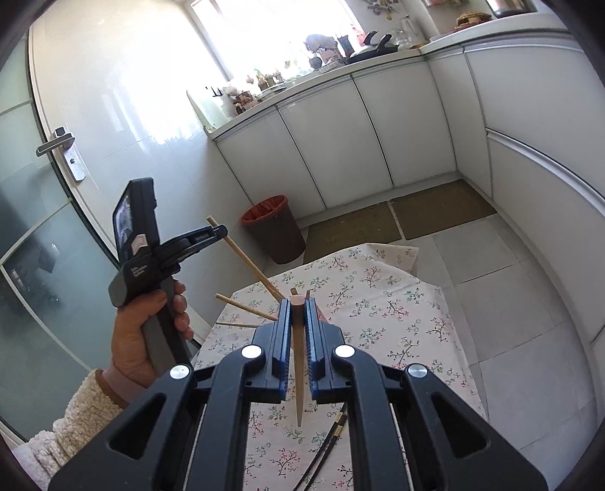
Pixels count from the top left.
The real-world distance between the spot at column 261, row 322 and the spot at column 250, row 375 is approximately 537 mm.
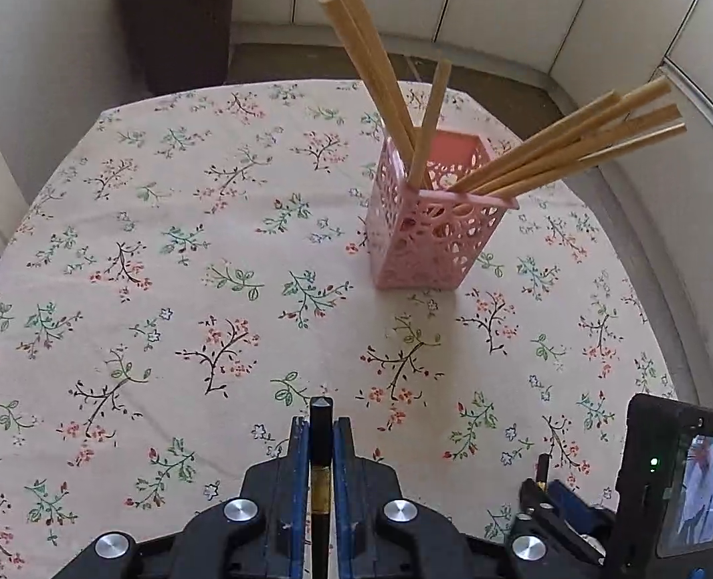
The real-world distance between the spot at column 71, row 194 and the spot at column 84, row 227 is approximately 53 mm.
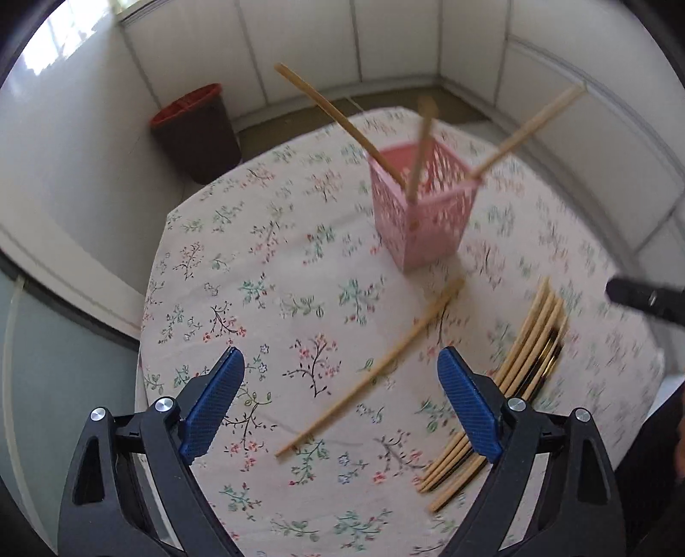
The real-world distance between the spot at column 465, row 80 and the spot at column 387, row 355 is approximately 1177 mm.
